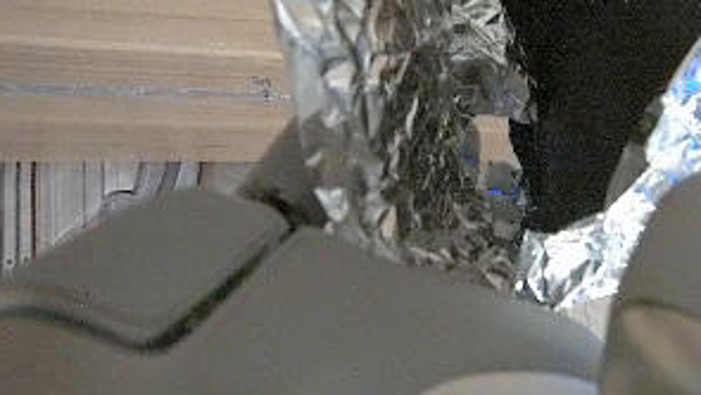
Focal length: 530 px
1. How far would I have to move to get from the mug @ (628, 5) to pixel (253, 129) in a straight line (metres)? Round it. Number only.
0.39
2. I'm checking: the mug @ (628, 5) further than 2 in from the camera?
yes
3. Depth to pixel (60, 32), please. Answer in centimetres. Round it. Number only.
28
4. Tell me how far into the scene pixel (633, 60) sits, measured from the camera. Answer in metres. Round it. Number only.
0.12
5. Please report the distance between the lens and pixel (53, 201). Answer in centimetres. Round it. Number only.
64
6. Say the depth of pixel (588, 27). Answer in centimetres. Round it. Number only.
13
